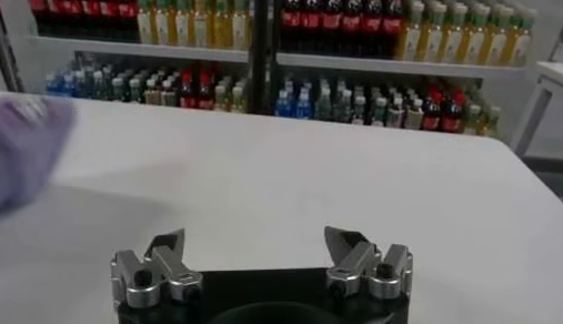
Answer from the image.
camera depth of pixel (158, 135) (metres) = 0.569
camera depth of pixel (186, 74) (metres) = 1.484
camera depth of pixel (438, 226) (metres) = 0.416
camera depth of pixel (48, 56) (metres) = 1.554
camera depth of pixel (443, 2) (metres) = 1.367
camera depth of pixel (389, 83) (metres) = 1.614
